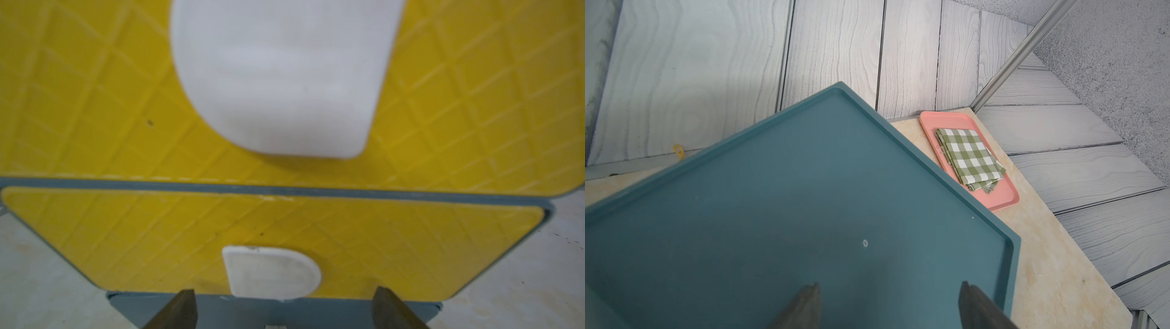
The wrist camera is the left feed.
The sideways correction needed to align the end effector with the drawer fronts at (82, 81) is 5.0cm left.
